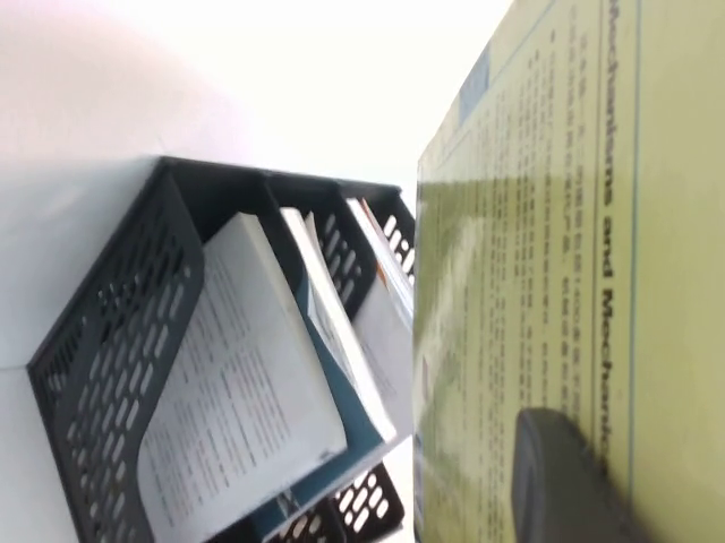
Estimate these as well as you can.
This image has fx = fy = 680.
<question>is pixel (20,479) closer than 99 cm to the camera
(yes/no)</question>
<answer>yes</answer>
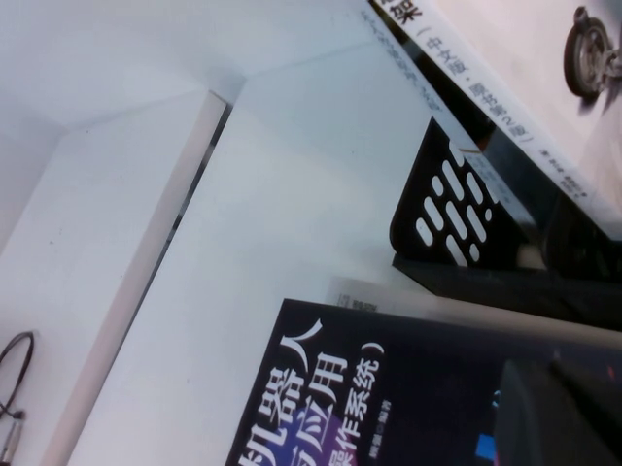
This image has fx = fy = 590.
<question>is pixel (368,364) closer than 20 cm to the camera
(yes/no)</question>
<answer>no</answer>
